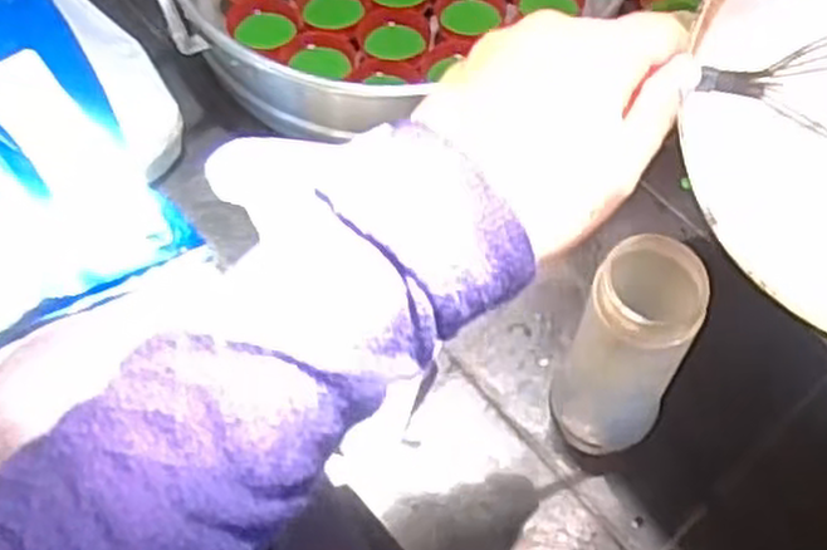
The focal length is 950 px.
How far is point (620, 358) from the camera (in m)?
0.512
